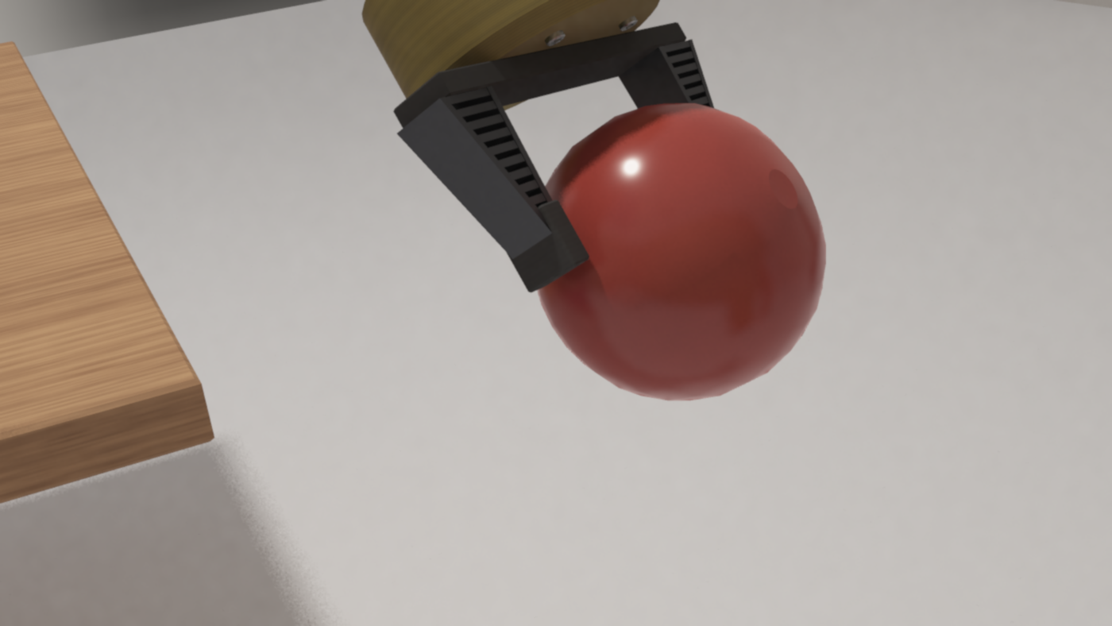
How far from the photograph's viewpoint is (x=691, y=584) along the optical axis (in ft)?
4.620

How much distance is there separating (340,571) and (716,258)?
4.170 ft

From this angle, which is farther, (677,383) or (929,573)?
(929,573)

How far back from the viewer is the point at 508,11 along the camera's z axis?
313 millimetres

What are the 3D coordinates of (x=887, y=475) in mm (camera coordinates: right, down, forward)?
(382, 187, 1561)

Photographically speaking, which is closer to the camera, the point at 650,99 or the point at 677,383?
the point at 677,383

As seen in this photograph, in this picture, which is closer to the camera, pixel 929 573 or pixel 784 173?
pixel 784 173

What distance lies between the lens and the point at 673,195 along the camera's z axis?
30.8 cm

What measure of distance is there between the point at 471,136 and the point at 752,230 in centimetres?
6.8

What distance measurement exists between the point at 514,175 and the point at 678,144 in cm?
4.0

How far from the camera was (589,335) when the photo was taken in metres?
0.322

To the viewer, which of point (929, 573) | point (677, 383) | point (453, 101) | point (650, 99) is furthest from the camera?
point (929, 573)

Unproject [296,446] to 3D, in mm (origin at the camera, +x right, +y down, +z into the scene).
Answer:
(-346, 177, 1808)

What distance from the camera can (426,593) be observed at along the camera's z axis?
145.1cm

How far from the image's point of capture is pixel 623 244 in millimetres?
309

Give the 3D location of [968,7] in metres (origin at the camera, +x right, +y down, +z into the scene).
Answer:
(1.169, -0.865, 3.842)

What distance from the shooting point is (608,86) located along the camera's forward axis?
11.426 ft

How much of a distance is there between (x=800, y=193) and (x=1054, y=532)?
1.211 meters

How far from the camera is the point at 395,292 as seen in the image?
229.3 cm

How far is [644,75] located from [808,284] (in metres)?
0.089

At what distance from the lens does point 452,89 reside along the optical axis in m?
0.302

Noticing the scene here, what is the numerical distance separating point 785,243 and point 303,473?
1484mm

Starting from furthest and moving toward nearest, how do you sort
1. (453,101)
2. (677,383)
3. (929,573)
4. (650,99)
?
(929,573)
(650,99)
(677,383)
(453,101)
